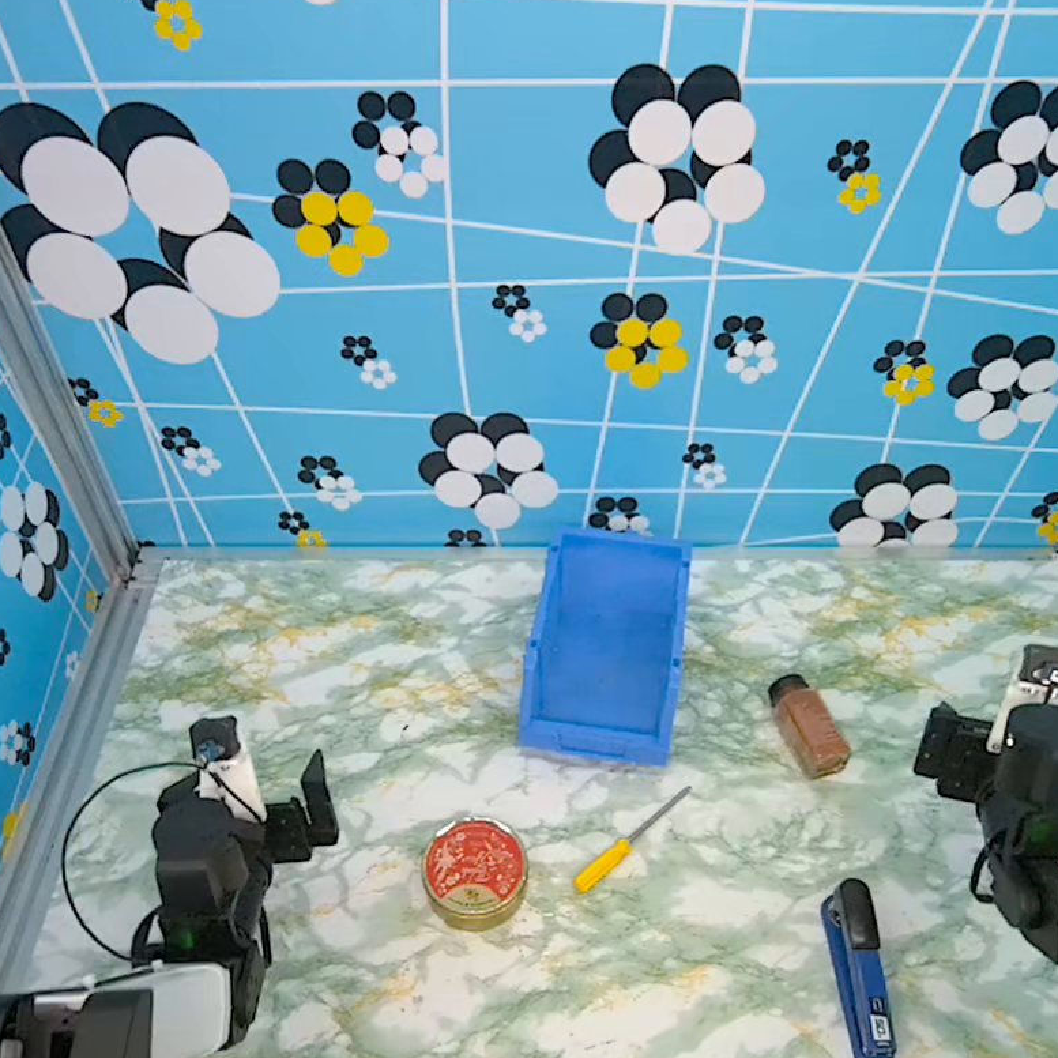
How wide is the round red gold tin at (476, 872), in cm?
11.1
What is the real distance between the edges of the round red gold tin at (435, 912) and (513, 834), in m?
0.102
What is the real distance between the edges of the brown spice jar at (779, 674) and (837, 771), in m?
0.120
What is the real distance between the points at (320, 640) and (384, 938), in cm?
36.5
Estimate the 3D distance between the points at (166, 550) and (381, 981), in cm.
63.8
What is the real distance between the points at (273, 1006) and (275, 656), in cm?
39.9
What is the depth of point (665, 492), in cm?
120.0
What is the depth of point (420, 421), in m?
1.127
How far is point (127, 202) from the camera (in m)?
0.930
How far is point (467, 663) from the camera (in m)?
1.126
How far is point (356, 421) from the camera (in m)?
1.128
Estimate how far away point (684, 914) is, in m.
0.931
